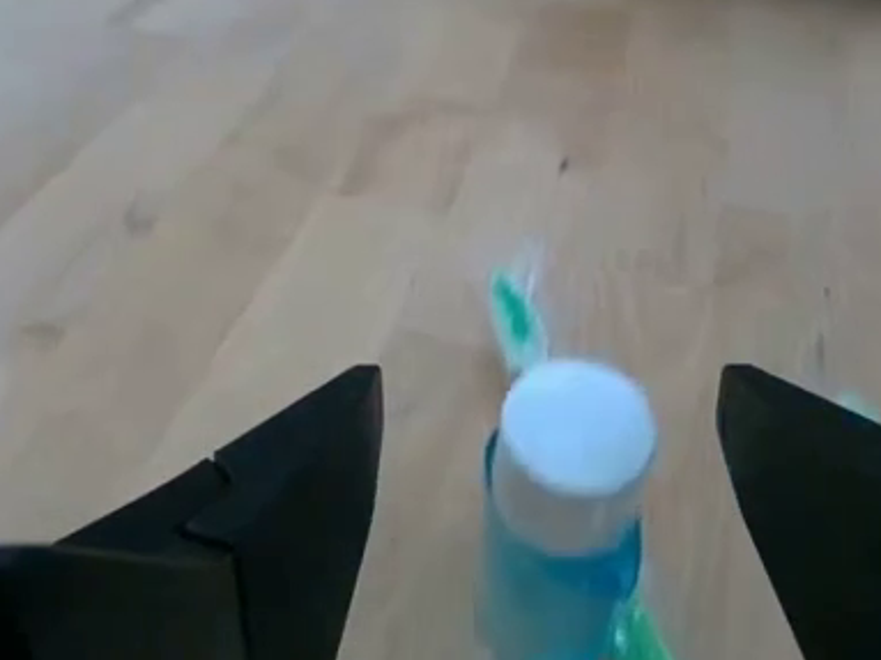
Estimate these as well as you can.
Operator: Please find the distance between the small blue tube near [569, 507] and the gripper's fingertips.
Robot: About 1.7 cm straight-line.
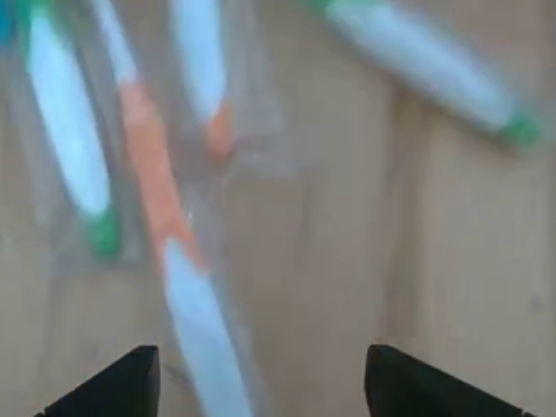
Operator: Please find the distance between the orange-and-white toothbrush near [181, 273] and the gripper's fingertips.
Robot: About 4.6 cm straight-line.
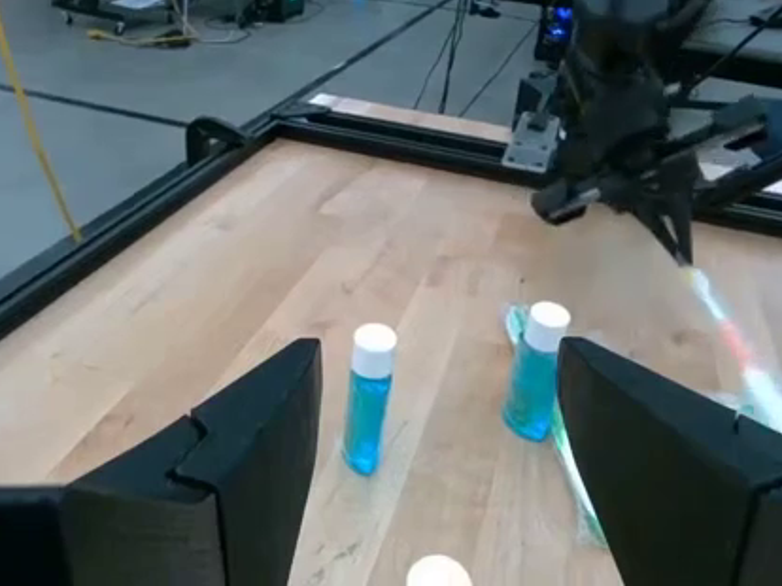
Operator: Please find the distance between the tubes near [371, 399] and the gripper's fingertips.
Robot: About 22.8 cm straight-line.
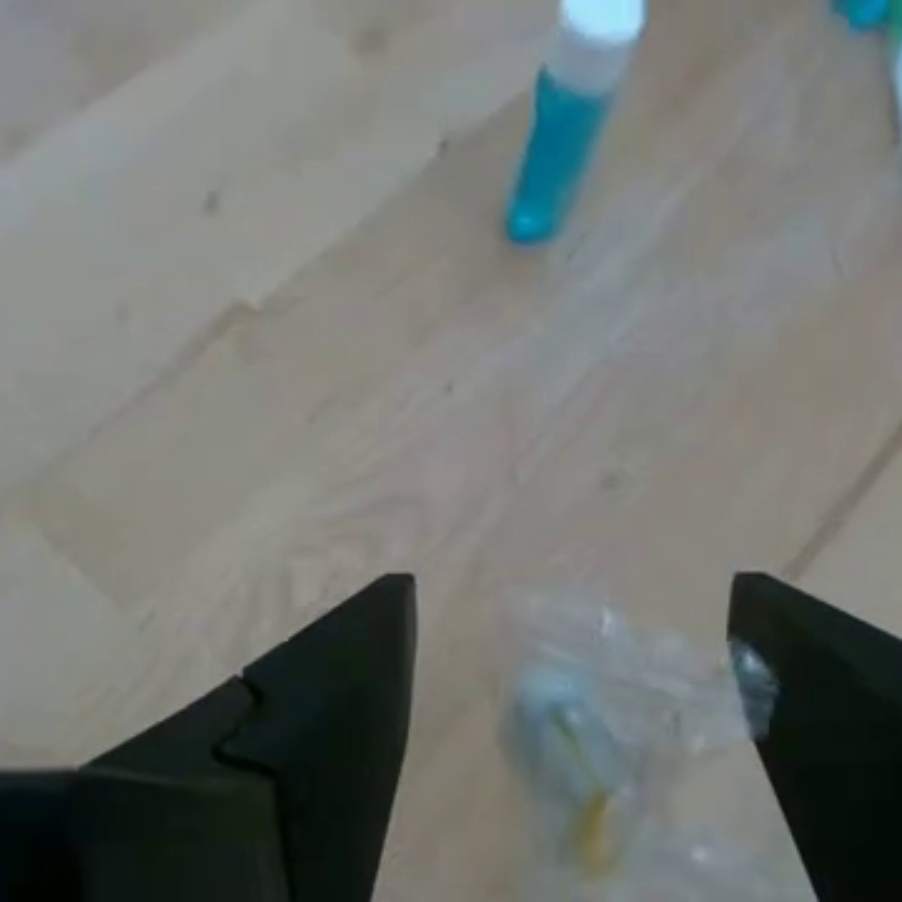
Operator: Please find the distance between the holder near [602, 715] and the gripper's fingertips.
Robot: About 15.5 cm straight-line.
